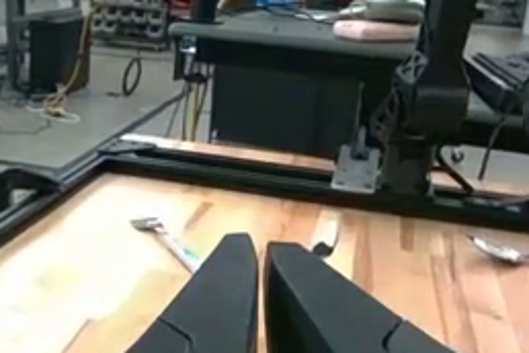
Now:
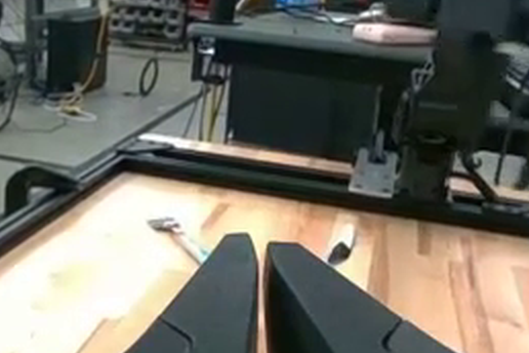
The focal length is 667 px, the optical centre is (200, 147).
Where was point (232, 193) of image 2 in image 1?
[216, 192]
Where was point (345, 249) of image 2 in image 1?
[327, 246]
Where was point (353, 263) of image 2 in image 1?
[337, 260]
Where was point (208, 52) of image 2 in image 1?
[189, 51]
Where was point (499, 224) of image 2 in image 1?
[479, 218]
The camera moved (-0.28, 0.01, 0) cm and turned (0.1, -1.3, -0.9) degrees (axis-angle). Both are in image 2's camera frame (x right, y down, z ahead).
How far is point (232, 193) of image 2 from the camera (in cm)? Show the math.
Match in image 1: (216, 192)
Lens distortion: small
With the camera's turn undone = (216, 192) rotated by (-0.1, 1.3, 0.9) degrees = (230, 194)
Disparity in x = 230 − 232 = -2 px, too small to triangulate
Depth by eye ≈ 75.9 cm
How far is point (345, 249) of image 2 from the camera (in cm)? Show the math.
Match in image 1: (327, 246)
Lens distortion: small
With the camera's turn undone = (327, 246) rotated by (-0.1, 1.3, 0.9) degrees = (341, 250)
Disparity in x = 341 − 345 = -4 px, too small to triangulate
Depth by eye ≈ 63.5 cm
